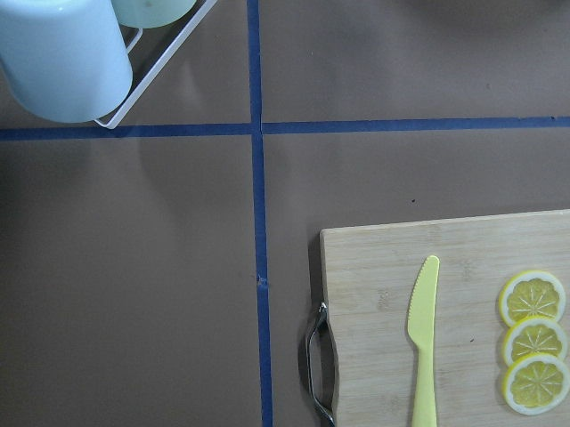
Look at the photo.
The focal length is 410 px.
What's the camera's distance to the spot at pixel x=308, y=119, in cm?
roughly 36.2 centimetres
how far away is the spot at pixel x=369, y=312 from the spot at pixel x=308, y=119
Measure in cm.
roughly 17.6 centimetres
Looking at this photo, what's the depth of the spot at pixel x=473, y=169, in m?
roughly 0.370 metres
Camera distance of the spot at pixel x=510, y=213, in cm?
roughly 36.6 centimetres
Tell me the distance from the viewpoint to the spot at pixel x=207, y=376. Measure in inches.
roughly 14.4 inches
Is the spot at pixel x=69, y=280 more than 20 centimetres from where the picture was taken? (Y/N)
Y
